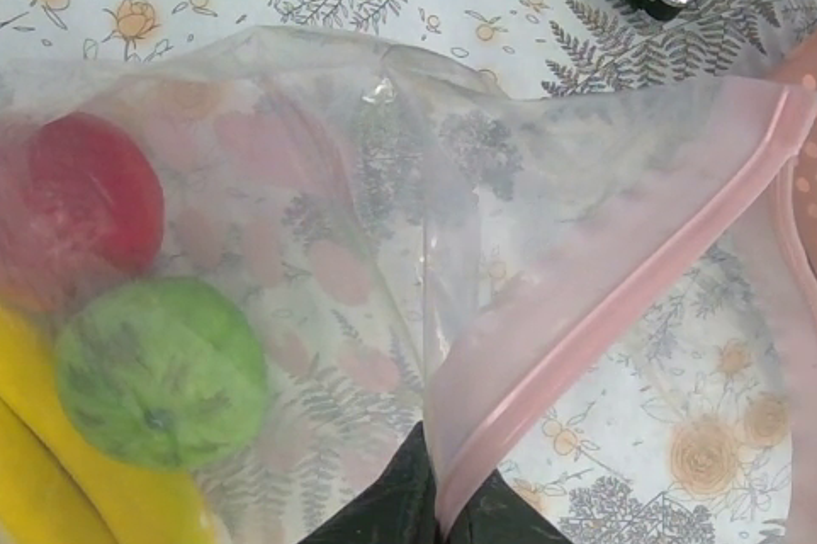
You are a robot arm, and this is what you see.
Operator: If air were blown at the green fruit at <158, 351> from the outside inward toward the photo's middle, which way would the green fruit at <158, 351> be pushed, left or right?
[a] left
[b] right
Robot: [b]
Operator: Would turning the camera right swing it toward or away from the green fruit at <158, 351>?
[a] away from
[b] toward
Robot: [a]
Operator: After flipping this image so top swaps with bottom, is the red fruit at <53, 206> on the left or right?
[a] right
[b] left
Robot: [b]
